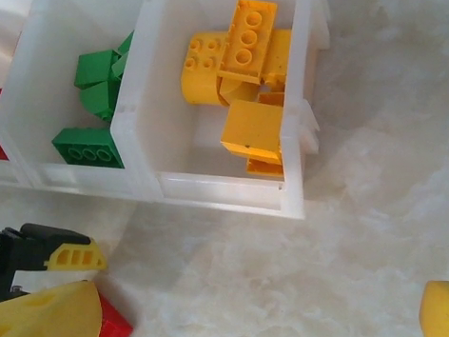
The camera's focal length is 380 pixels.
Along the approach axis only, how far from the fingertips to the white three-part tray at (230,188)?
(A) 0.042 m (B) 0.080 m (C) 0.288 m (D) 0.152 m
D
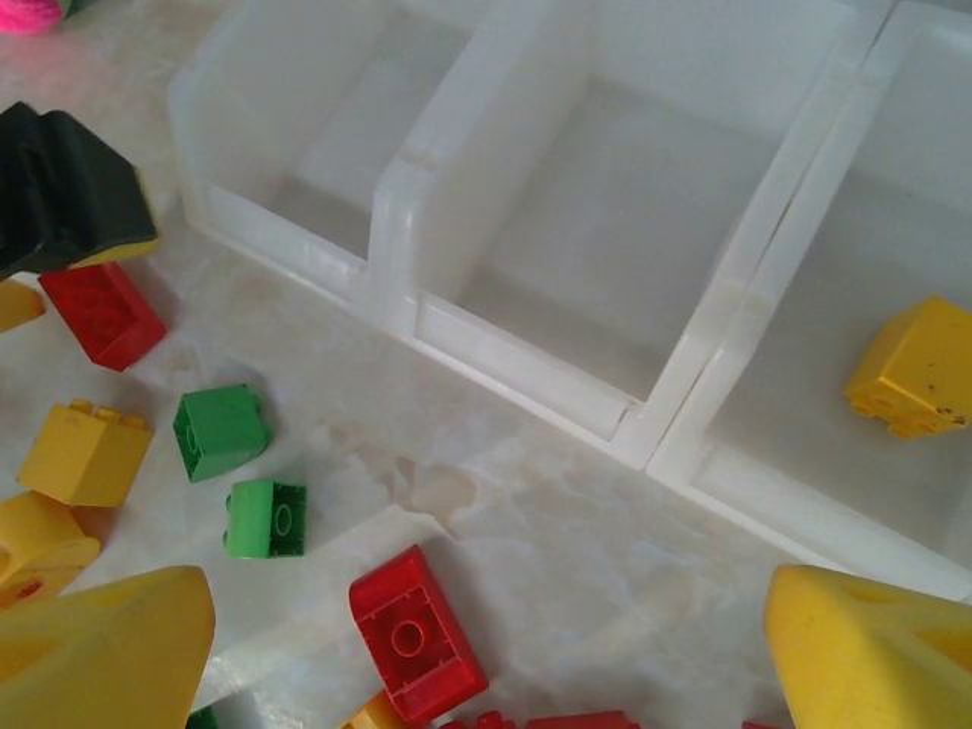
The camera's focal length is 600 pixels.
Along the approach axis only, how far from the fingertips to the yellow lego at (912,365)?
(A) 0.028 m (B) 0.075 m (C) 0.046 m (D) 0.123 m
D
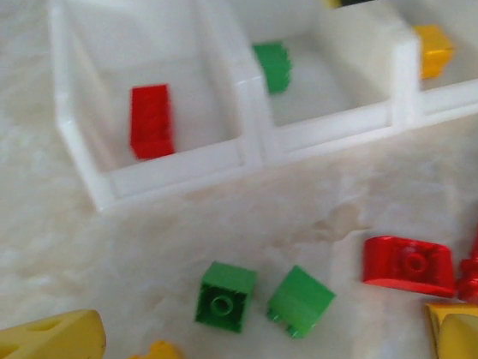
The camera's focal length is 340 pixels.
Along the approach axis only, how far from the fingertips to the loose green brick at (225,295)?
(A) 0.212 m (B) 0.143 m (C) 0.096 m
C
